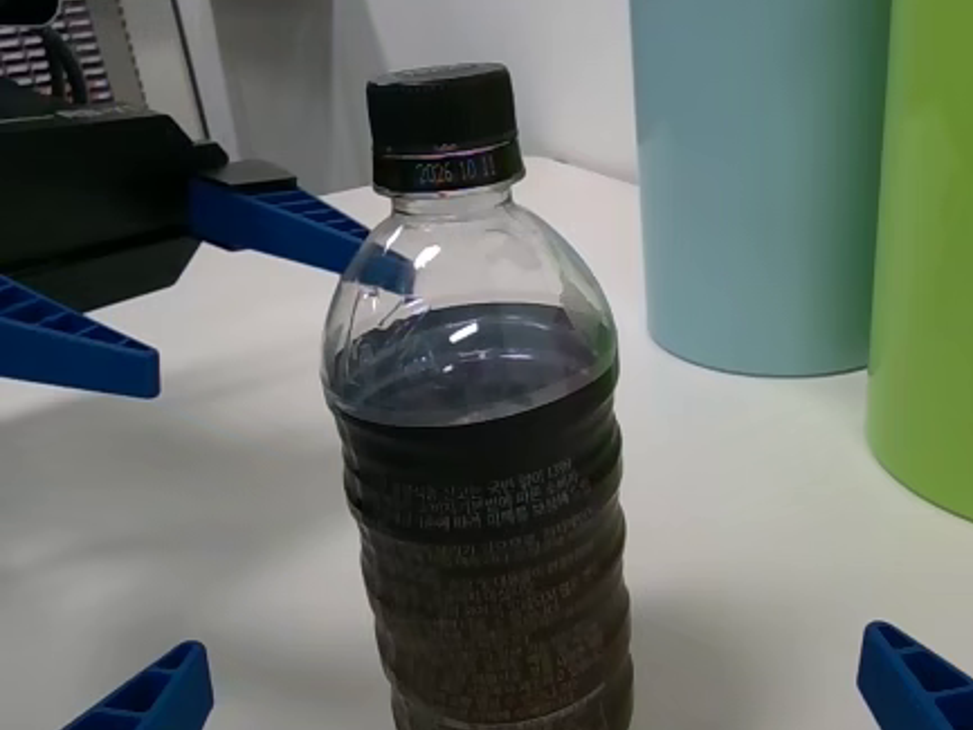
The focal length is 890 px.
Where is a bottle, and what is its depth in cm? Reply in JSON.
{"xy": [482, 459], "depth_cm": 18.2}
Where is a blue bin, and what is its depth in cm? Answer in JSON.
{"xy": [751, 124], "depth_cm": 38.9}
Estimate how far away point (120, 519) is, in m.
0.38
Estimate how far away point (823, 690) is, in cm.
26.1
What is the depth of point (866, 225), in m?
0.41
